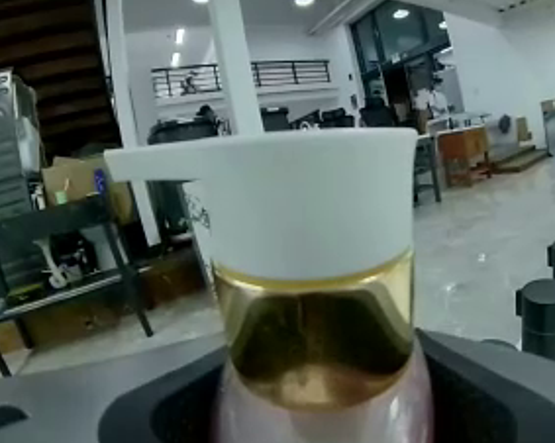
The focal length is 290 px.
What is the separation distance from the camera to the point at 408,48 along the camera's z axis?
433.9 centimetres

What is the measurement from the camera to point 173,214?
244.2cm

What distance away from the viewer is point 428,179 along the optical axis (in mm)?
3466

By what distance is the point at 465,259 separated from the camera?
1.534 metres

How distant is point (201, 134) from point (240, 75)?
1.921 feet

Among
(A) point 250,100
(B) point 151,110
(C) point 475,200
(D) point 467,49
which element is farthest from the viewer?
(D) point 467,49

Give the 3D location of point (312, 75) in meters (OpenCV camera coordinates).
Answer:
(0.625, -2.887, 5.450)

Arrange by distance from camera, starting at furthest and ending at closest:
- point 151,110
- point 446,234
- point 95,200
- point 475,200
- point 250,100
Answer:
1. point 151,110
2. point 475,200
3. point 250,100
4. point 446,234
5. point 95,200

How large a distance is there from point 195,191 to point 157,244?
0.828 metres

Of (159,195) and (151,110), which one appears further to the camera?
(151,110)

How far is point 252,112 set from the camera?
2281 mm

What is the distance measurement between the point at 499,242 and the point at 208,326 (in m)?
1.859

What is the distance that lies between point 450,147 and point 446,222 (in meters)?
1.640

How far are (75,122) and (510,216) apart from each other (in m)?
4.614

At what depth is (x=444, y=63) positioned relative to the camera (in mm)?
4298

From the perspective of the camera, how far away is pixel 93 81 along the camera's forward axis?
295.5 centimetres

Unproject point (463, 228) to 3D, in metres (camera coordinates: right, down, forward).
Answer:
(1.422, 0.075, 2.007)

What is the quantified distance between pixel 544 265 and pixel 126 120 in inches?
116.17

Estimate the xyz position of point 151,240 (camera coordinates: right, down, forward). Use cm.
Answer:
(-97.4, 15.0, 231.0)

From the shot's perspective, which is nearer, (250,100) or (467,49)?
(250,100)

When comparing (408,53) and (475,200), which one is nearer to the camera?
(475,200)

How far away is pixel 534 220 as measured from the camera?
1.694 m

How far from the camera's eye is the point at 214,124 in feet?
8.309
